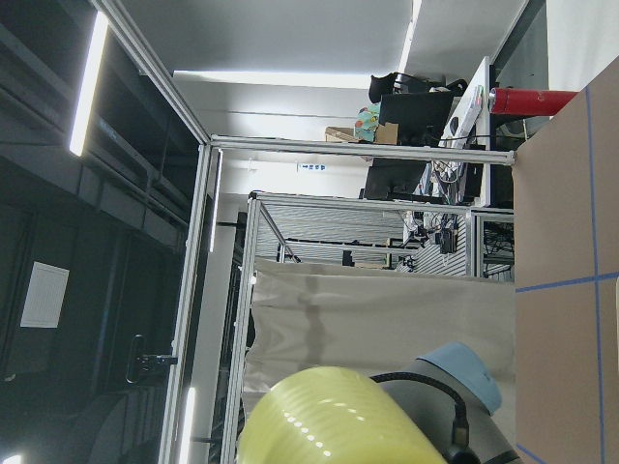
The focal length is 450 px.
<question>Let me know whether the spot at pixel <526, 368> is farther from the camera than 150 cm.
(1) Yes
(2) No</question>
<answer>(2)</answer>
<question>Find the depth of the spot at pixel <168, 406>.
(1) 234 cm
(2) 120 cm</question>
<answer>(2)</answer>
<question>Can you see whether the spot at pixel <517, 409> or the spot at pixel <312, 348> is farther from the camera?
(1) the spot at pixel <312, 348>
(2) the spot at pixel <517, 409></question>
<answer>(1)</answer>
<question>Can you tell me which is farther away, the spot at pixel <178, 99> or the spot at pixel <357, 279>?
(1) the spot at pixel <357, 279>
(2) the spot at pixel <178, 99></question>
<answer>(1)</answer>
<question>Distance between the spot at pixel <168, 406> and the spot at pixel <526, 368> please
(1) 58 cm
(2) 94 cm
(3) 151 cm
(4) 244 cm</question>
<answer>(2)</answer>
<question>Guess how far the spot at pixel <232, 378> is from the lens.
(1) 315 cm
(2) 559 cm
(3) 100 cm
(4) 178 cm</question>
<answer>(4)</answer>
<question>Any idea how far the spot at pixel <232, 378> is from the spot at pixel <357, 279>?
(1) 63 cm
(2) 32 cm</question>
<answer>(1)</answer>
